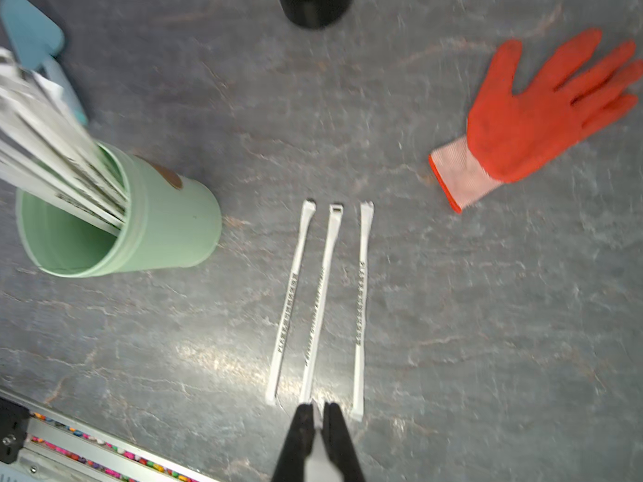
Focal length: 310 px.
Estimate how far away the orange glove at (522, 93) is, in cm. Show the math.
True size ≈ 12.4 cm
Opposite edges: (496, 51), (560, 153)
Apparent size = √((560 - 496)² + (153 - 51)²) = 120 px
Depth = focal length · true size / apparent size = 310 · 12.4 / 120 = 32.0 cm
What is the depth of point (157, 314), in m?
0.404
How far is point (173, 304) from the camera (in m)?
0.401
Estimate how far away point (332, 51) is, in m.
0.377
